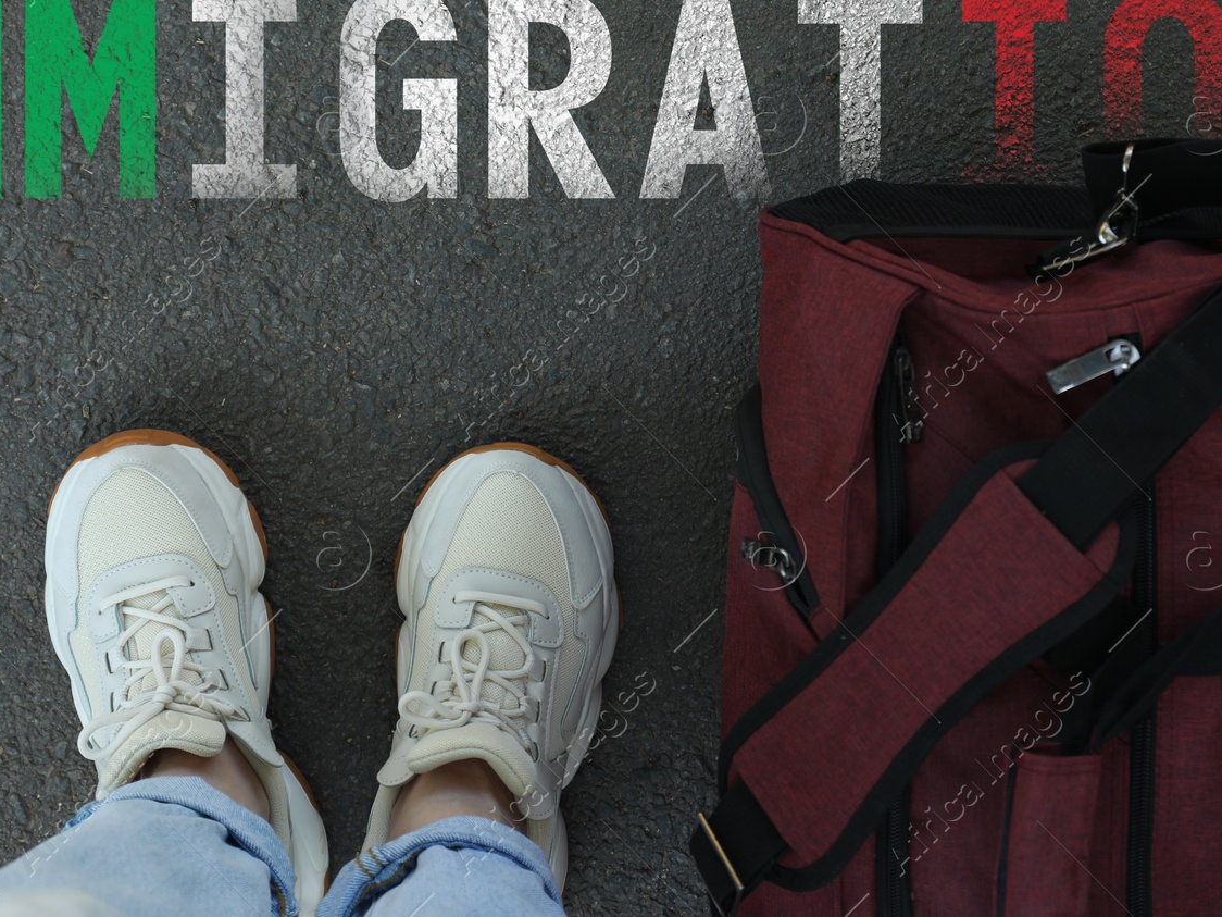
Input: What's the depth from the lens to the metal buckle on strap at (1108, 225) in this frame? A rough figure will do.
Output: 51 cm
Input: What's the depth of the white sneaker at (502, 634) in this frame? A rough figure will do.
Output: 63 cm
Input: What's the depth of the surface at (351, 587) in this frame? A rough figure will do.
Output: 66 cm
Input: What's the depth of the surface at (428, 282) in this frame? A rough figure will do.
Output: 65 cm
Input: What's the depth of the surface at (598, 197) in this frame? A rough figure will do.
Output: 65 cm
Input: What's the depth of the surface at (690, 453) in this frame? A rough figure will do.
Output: 65 cm
